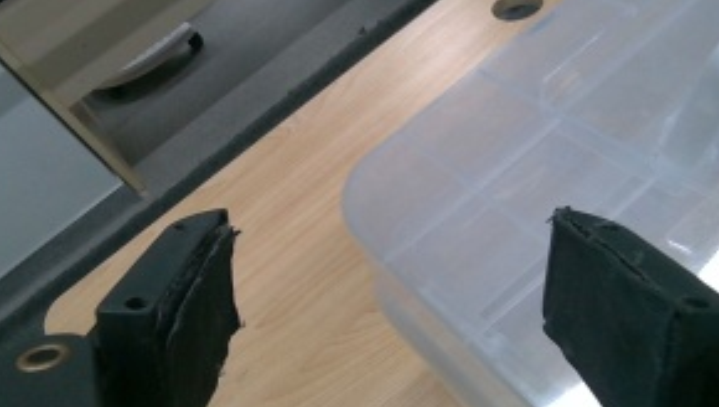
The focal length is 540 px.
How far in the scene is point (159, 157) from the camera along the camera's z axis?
5.271ft

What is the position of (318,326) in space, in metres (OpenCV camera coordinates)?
(-0.031, 0.091, 0.394)

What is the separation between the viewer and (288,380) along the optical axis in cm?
37.4

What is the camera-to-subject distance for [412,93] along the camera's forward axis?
1.696ft

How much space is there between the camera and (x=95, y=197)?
4.727 ft

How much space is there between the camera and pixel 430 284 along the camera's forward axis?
7.49 inches

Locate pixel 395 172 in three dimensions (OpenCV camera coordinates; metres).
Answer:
(0.014, -0.012, 0.220)

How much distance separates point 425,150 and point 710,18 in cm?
13.5

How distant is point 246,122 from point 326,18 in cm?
47.9

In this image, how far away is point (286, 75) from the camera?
1657 mm

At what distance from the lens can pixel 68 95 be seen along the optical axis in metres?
1.301

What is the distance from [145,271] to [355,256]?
0.346 m

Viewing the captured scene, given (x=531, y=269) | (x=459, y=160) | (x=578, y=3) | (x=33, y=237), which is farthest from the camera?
(x=33, y=237)

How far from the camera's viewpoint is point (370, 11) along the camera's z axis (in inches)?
67.92

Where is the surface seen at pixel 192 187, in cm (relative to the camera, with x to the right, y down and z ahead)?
(-46.6, -4.4, 147.6)

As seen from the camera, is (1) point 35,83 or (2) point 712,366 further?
(1) point 35,83

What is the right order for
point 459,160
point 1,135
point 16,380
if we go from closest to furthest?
point 16,380 → point 459,160 → point 1,135

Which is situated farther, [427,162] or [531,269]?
[427,162]

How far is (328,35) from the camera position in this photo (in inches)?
67.58

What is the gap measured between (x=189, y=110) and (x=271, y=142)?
4.195 ft

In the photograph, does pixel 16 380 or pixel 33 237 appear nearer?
pixel 16 380

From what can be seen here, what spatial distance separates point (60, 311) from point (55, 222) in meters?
1.062

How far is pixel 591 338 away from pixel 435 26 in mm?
526
